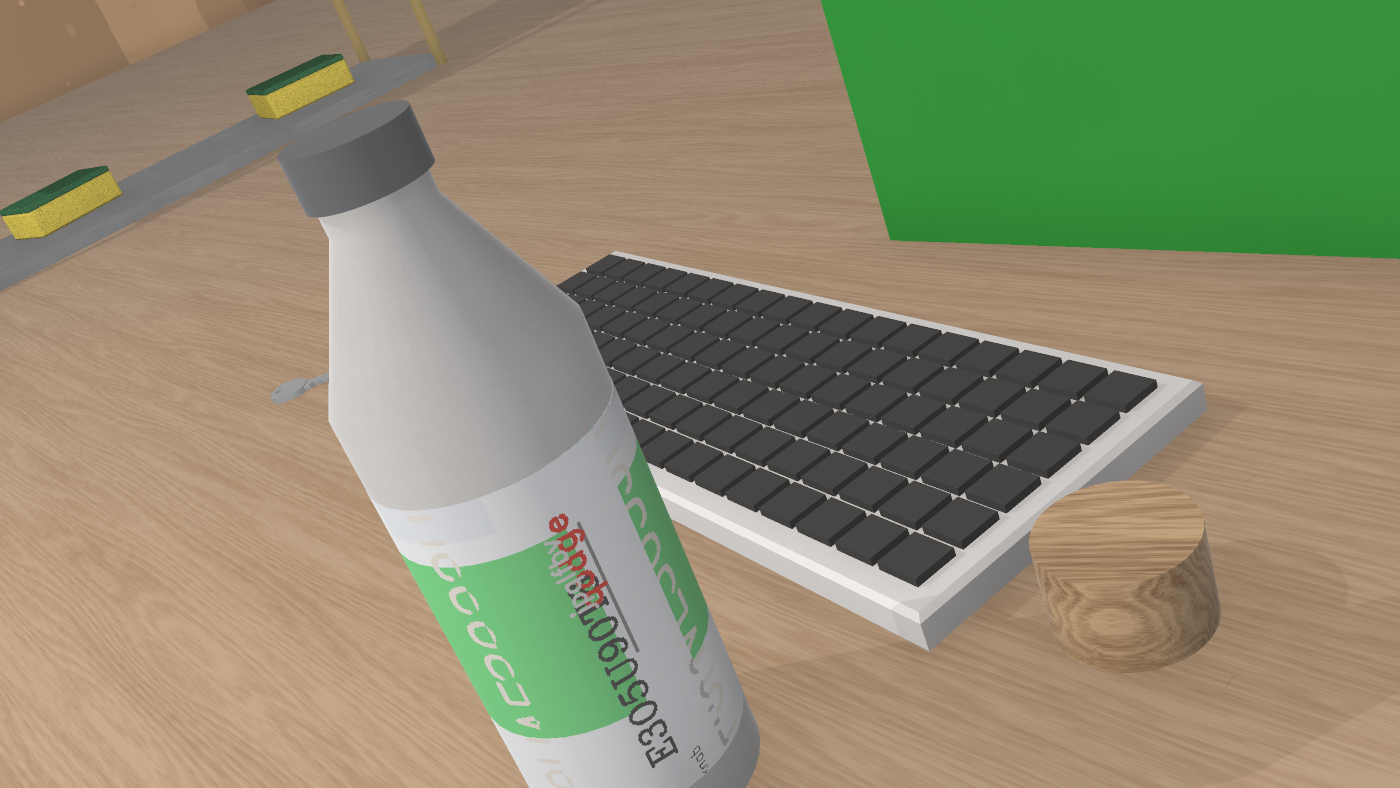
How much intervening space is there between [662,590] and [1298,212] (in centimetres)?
29.9

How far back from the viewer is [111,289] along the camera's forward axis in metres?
1.06

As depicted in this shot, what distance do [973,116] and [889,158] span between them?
0.05 m

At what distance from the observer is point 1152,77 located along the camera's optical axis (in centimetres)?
47.5

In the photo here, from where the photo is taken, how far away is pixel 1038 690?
0.33 meters

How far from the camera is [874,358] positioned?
0.48m

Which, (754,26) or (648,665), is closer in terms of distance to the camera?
(648,665)

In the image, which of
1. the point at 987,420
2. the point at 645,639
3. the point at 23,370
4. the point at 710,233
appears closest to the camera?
the point at 645,639

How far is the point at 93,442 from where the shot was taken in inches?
29.35

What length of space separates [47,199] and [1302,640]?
1280 millimetres

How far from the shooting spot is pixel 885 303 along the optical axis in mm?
556

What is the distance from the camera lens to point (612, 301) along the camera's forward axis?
619 millimetres

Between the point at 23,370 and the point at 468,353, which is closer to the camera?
the point at 468,353

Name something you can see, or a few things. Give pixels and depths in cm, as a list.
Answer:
- keyboard [863, 434]: 43.6 cm
- bottle [513, 479]: 27.7 cm

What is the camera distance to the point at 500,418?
271mm

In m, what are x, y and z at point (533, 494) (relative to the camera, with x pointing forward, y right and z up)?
(0.280, -0.036, -0.022)

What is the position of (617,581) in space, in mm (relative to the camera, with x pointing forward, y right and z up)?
(297, -19, -43)

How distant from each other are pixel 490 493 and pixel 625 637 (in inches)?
2.03
